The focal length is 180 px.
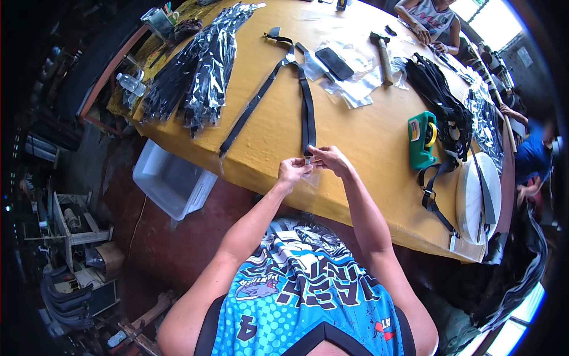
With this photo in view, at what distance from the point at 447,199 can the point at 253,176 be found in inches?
30.46

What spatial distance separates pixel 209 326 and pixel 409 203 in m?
0.67

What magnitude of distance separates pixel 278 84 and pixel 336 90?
207 mm

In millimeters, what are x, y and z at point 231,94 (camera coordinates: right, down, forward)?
(-202, -315, 580)

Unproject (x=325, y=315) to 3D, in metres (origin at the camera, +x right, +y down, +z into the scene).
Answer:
(0.046, 0.159, 0.173)

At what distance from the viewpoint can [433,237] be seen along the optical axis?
1.770 ft

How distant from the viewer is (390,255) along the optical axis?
313mm

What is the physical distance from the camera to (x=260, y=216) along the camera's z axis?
410mm

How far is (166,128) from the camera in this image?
0.57m

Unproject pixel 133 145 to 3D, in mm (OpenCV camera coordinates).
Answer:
(-1447, -352, 1236)

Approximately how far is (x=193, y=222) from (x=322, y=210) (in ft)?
3.66

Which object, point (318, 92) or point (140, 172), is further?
point (140, 172)

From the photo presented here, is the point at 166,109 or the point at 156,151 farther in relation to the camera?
the point at 156,151

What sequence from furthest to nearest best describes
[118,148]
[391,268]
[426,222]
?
[118,148]
[426,222]
[391,268]

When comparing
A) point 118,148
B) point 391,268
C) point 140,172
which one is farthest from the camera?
point 118,148

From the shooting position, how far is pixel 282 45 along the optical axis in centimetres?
59.1

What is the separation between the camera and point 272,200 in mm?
432

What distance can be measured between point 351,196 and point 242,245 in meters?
0.28

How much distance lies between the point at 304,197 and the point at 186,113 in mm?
509

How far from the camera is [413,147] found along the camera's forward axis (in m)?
0.53

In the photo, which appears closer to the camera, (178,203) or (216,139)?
(216,139)

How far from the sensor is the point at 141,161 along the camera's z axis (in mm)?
961

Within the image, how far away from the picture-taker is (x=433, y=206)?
53.3cm
